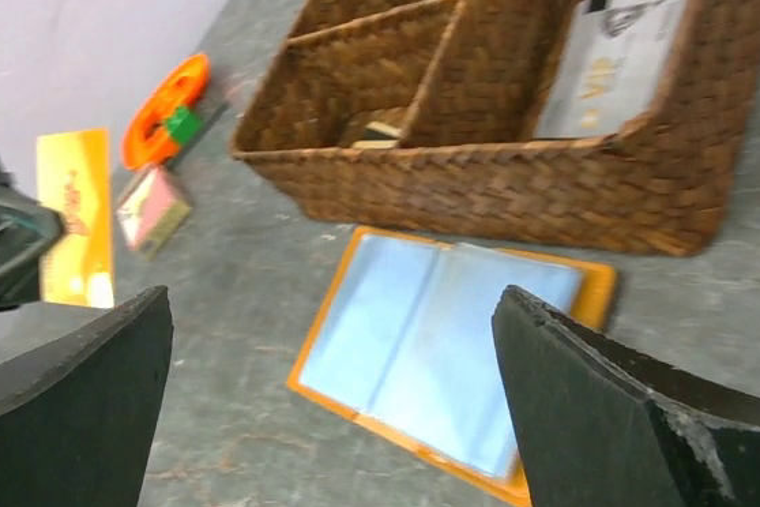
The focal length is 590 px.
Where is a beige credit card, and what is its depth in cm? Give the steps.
Location: (75, 150)
Endpoints: (71, 133), (78, 306)
Span in pixels = sqrt((78 - 71)^2 + (306 - 133)^2) = 173 px
True span ≈ 8.4 cm
Distance = focal length * true span / span in pixels = 590 * 8.4 / 173 = 28.6 cm
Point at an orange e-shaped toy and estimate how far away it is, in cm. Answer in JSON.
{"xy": [151, 146], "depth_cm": 61.5}
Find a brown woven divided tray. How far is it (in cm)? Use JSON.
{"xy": [379, 27], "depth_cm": 33.9}
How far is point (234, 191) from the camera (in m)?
0.505
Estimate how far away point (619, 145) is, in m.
0.192
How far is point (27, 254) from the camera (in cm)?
29.6
